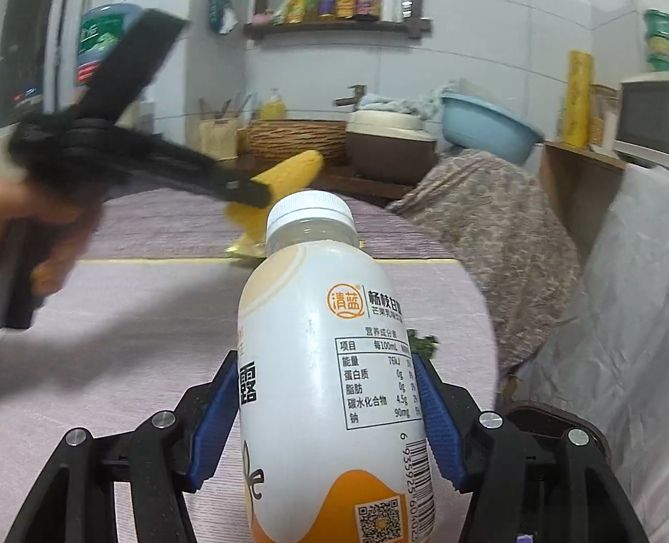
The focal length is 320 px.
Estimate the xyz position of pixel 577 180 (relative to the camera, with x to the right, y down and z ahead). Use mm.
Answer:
(969, -363, 979)

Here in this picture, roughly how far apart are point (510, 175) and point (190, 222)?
2.435ft

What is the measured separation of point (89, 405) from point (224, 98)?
1284 mm

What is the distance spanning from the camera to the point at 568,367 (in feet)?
1.800

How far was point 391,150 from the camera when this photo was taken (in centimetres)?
75.8

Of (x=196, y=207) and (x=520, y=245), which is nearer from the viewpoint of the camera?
(x=196, y=207)

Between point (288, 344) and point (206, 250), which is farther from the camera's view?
point (206, 250)

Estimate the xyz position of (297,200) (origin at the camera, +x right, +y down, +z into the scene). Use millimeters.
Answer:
(-16, -30, 135)

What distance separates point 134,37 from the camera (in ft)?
0.355

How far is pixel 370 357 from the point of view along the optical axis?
89 mm

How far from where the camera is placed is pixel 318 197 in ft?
0.451

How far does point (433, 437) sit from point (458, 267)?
1.122 feet

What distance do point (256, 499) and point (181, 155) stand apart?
14.5 cm

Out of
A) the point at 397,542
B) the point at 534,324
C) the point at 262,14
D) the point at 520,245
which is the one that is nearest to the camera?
the point at 397,542

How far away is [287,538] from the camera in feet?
0.215

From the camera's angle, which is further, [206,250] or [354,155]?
[354,155]

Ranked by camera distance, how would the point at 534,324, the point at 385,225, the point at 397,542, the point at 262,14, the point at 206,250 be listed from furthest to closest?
1. the point at 262,14
2. the point at 534,324
3. the point at 385,225
4. the point at 206,250
5. the point at 397,542

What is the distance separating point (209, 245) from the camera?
411 millimetres

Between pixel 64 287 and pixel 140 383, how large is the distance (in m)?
0.214

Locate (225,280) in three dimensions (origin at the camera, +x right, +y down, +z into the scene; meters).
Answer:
(-0.118, 0.010, 0.336)

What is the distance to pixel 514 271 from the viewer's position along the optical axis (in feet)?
2.588

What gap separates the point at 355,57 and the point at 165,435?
1350mm

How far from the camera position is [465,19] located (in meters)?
0.876
